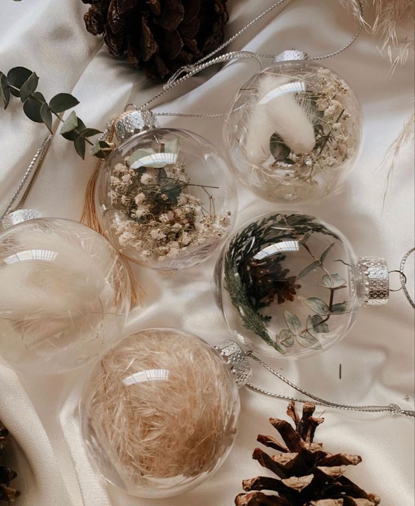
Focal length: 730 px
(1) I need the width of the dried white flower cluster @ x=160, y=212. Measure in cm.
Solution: 5.9
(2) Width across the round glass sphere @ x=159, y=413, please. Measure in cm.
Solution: 7.9
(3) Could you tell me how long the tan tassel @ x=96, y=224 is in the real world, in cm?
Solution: 10.1
